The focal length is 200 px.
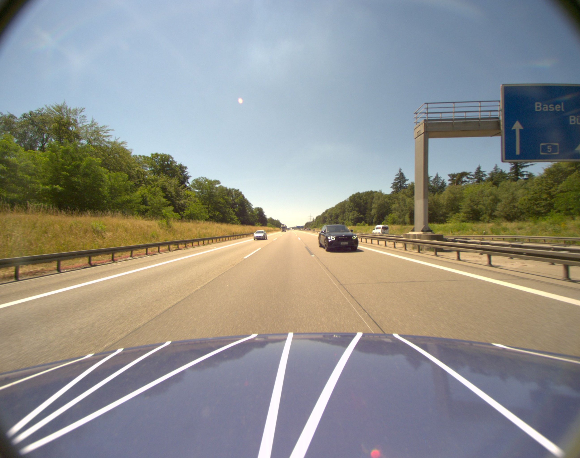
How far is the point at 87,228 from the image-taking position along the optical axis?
13.4 m

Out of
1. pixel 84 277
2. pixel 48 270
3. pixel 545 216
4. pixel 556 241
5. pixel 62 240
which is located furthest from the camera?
pixel 545 216

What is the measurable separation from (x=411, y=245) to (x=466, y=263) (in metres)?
3.06

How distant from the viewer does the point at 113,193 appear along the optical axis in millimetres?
24969

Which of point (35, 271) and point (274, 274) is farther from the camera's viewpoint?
point (35, 271)

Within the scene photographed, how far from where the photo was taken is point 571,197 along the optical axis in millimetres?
25582

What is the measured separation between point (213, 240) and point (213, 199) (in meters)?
36.2

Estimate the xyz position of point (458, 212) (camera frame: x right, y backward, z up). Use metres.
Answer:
(45.96, -56.00, 5.12)

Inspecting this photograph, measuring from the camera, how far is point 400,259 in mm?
9817

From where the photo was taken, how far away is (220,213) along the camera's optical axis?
67.2 m

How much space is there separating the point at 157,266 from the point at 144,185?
155 feet

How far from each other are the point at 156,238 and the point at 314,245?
564 inches

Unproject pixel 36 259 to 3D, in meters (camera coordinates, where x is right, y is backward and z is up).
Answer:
(-9.86, -7.88, -1.08)

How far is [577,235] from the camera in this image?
65.4 ft

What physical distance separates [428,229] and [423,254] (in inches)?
79.5

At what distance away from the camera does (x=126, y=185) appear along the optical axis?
91.2ft

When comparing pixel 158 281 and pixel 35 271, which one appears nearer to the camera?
pixel 158 281

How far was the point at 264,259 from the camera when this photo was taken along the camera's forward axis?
1101 cm

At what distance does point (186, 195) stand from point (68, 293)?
54.1m

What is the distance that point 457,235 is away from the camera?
3248 centimetres

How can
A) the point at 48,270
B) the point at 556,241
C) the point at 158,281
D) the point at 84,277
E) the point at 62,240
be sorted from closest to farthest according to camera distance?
the point at 158,281 < the point at 84,277 < the point at 48,270 < the point at 62,240 < the point at 556,241

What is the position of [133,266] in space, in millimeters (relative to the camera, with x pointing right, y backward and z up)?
(-8090, -10472, -1815)

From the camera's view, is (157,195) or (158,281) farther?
(157,195)
